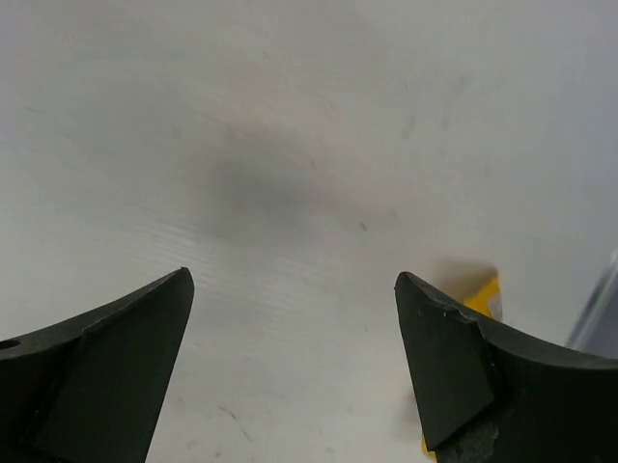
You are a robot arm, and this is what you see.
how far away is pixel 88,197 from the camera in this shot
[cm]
Pixel 88,197 sits about 21.8 centimetres away.

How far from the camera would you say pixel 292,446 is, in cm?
About 28.4 centimetres.

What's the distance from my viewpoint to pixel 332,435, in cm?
Maybe 28.7 centimetres.

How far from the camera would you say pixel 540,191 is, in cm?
It's roughly 26.2 centimetres from the lens.

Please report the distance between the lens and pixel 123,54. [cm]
It's 20.3 centimetres away.

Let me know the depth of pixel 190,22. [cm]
Its depth is about 20.4 centimetres.

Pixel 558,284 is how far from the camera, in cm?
It's about 28.5 centimetres away.

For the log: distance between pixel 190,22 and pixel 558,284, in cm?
I get 30.7 centimetres.

